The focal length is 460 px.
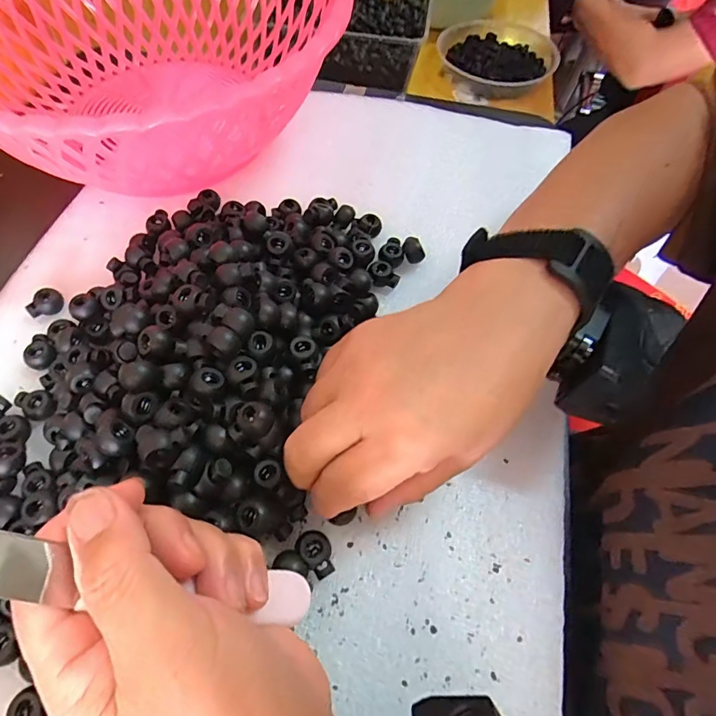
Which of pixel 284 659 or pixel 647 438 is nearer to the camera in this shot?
pixel 284 659

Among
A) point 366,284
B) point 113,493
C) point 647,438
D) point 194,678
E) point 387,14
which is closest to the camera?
point 194,678

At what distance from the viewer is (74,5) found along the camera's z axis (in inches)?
14.71

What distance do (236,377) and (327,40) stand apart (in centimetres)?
22.5

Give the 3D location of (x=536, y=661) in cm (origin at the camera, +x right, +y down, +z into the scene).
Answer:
(8.0, 13.8, 22.3)

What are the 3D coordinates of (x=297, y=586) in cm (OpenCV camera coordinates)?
(-2.8, 10.1, 20.3)

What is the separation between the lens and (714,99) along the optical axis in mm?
268

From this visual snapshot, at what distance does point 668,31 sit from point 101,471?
1025 mm

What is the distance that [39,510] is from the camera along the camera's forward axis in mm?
210

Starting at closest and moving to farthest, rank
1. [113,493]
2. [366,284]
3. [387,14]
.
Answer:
1. [113,493]
2. [366,284]
3. [387,14]

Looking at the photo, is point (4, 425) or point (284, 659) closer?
point (284, 659)

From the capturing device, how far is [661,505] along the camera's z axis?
0.231 meters

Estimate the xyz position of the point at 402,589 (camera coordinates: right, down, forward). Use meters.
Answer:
(0.020, 0.114, 0.232)

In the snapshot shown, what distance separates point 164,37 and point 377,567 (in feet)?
1.616

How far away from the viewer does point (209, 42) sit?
0.416 meters

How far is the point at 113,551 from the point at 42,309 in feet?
0.712

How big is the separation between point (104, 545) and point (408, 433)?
114 mm

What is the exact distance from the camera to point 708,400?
23.2cm

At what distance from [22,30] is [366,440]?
0.455 m

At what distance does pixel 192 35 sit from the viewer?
16.30 inches

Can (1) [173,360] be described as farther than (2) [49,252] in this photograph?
No

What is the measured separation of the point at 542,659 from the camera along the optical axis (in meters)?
0.223

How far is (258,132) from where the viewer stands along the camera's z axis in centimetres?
29.3
